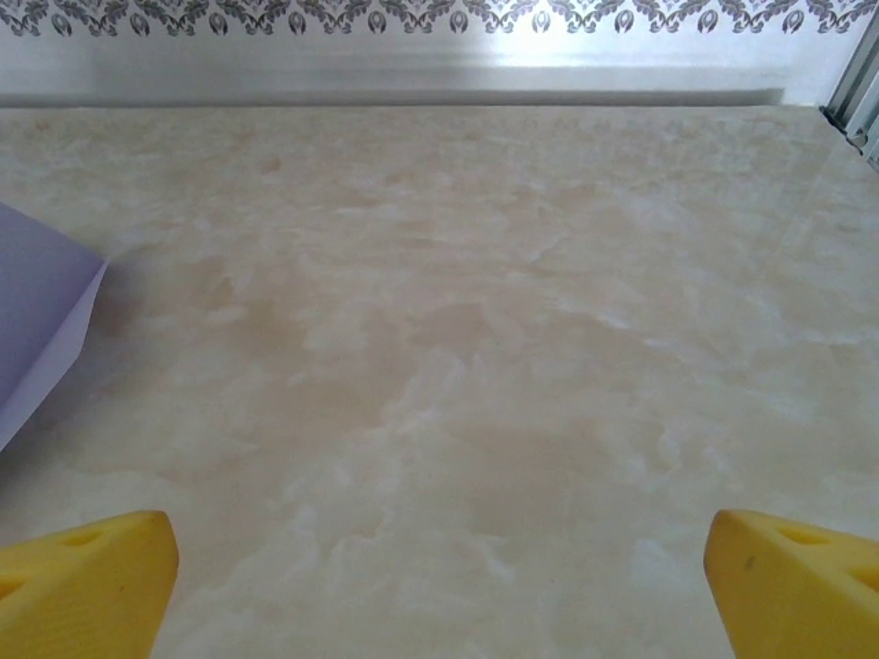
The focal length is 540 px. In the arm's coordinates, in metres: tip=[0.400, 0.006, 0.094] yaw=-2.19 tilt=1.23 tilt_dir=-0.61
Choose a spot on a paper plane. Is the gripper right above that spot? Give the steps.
Paper plane: at (35, 323)
Going straight down, the gripper lands: below the image
Gap right in the image: about -0.179 m
Gap up in the image: about 0.128 m
Image right, in the arm's axes = (cos(yaw), sin(yaw)) = (cos(-2.19), sin(-2.19)) = (-0.580, -0.814)
Image up, in the arm's axes = (-sin(yaw), cos(yaw)) = (0.814, -0.580)
Move = gap right * image right + gap up * image up = -0.179 * (-0.580, -0.814) + 0.128 * (0.814, -0.580) = (0.208, 0.071) m
New position = tip + move = (0.400, 0.006) + (0.208, 0.071) = (0.608, 0.077) m
Length of the move = sqrt(0.208^2 + 0.071^2) = 0.220 m
Lined up (within 0.02 m)? 0.220 >= 0.02, so no
